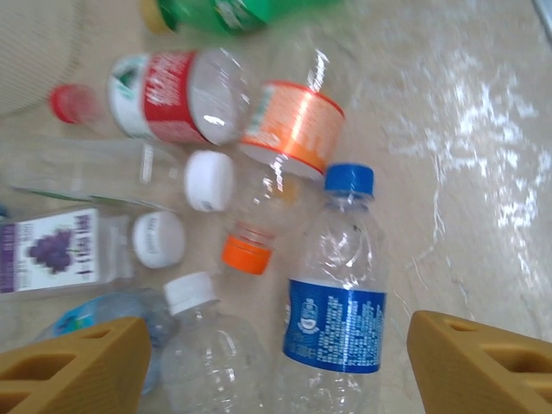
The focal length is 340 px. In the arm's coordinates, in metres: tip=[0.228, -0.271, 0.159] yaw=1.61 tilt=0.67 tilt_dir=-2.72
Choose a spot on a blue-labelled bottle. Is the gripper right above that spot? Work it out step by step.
Blue-labelled bottle: at (336, 310)
Going straight down, the gripper lands at: (322, 295)
Offset right in the picture ~ 0.007 m
Offset up in the picture ~ -0.007 m
Picture right, in the arm's axes = (cos(yaw), sin(yaw)) = (cos(1.61), sin(1.61)) = (-0.039, 0.999)
Picture up, in the arm's axes = (-sin(yaw), cos(yaw)) = (-0.999, -0.039)
Move = offset right * picture right + offset up * picture up = 0.007 * (-0.039, 0.999) + (-0.007) * (-0.999, -0.039) = (0.007, 0.007) m
New position = tip + move = (0.228, -0.271) + (0.007, 0.007) = (0.235, -0.264) m
Distance to move = sqrt(0.007**2 + 0.007**2) = 0.010 m
Lined up (within 0.02 m)? 0.010 < 0.02, so yes
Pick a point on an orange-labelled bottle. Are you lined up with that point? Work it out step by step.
Orange-labelled bottle: at (289, 129)
Going straight down, the gripper lands at: (322, 295)
Offset right in the picture ~ -0.016 m
Offset up in the picture ~ 0.091 m
Picture right, in the arm's axes = (cos(yaw), sin(yaw)) = (cos(1.61), sin(1.61)) = (-0.039, 0.999)
Picture up, in the arm's axes = (-sin(yaw), cos(yaw)) = (-0.999, -0.039)
Move = offset right * picture right + offset up * picture up = -0.016 * (-0.039, 0.999) + 0.091 * (-0.999, -0.039) = (-0.090, -0.020) m
New position = tip + move = (0.228, -0.271) + (-0.090, -0.020) = (0.138, -0.291) m
Distance to move = sqrt((-0.090)**2 + (-0.020)**2) = 0.092 m
Lined up (within 0.02 m)? 0.092 >= 0.02, so no
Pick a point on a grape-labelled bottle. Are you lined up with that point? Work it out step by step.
Grape-labelled bottle: at (56, 250)
Going straight down, the gripper lands at: (322, 295)
Offset right in the picture ~ -0.196 m
Offset up in the picture ~ 0.023 m
Picture right, in the arm's axes = (cos(yaw), sin(yaw)) = (cos(1.61), sin(1.61)) = (-0.039, 0.999)
Picture up, in the arm's axes = (-sin(yaw), cos(yaw)) = (-0.999, -0.039)
Move = offset right * picture right + offset up * picture up = -0.196 * (-0.039, 0.999) + 0.023 * (-0.999, -0.039) = (-0.015, -0.197) m
New position = tip + move = (0.228, -0.271) + (-0.015, -0.197) = (0.213, -0.468) m
Distance to move = sqrt((-0.015)**2 + (-0.197)**2) = 0.198 m
Lined up (within 0.02 m)? 0.198 >= 0.02, so no
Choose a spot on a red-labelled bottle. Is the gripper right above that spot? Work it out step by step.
Red-labelled bottle: at (168, 95)
Going straight down, the gripper lands at: (322, 295)
Offset right in the picture ~ -0.091 m
Offset up in the picture ~ 0.118 m
Picture right, in the arm's axes = (cos(yaw), sin(yaw)) = (cos(1.61), sin(1.61)) = (-0.039, 0.999)
Picture up, in the arm's axes = (-sin(yaw), cos(yaw)) = (-0.999, -0.039)
Move = offset right * picture right + offset up * picture up = -0.091 * (-0.039, 0.999) + 0.118 * (-0.999, -0.039) = (-0.114, -0.096) m
New position = tip + move = (0.228, -0.271) + (-0.114, -0.096) = (0.114, -0.367) m
Distance to move = sqrt((-0.114)**2 + (-0.096)**2) = 0.149 m
Lined up (within 0.02 m)? 0.149 >= 0.02, so no
